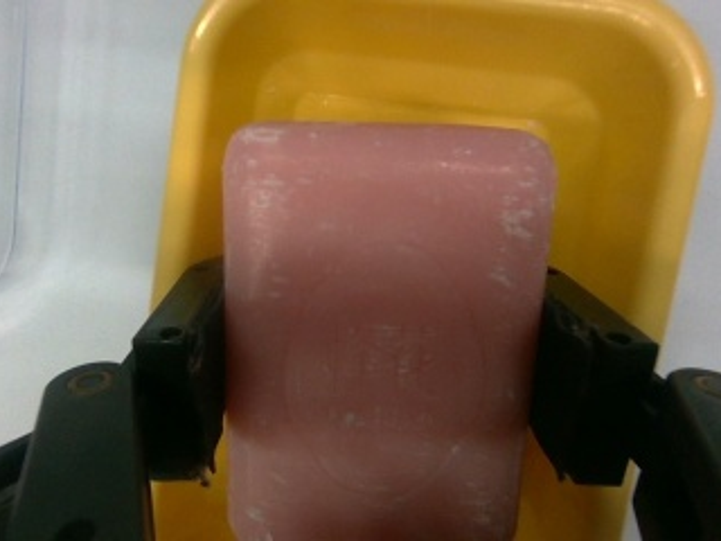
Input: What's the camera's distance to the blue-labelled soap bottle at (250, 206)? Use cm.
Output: Not in view.
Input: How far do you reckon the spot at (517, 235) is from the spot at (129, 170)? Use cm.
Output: 10.1
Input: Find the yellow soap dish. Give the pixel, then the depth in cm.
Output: (451, 68), 10.4 centimetres
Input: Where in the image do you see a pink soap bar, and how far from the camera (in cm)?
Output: (388, 327), 6.8 centimetres
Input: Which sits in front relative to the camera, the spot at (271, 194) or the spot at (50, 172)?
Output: spot at (271, 194)
